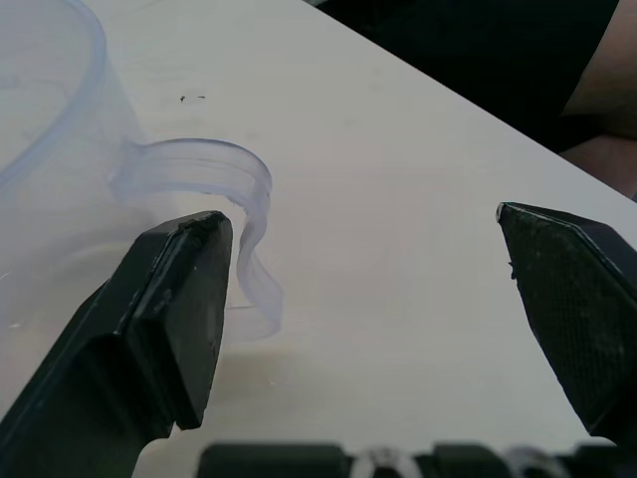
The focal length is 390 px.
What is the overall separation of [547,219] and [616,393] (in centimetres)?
3.4

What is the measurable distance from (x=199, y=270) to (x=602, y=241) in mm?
71

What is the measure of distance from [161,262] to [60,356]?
1.9cm

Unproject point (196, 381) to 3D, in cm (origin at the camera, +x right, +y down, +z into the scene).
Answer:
(-2.2, 2.6, 6.9)

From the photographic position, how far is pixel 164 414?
0.208ft

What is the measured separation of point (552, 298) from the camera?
0.248 feet

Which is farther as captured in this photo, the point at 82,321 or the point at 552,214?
the point at 552,214

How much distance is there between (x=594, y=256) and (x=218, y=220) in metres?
0.073

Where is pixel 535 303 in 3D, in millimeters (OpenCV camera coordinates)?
(46, 15, 82)

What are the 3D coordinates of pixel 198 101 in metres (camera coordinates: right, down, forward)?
(-0.081, -0.090, 0.262)

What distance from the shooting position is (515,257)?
93mm

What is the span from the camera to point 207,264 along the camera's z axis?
0.248 feet

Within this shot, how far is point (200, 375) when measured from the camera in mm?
71

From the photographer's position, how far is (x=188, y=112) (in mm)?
248

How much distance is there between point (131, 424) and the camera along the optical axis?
6.2cm

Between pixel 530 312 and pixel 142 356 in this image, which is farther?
pixel 530 312

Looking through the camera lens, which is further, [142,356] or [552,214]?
[552,214]

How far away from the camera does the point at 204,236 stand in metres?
0.077

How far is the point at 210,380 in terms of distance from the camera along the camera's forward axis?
7.6 centimetres
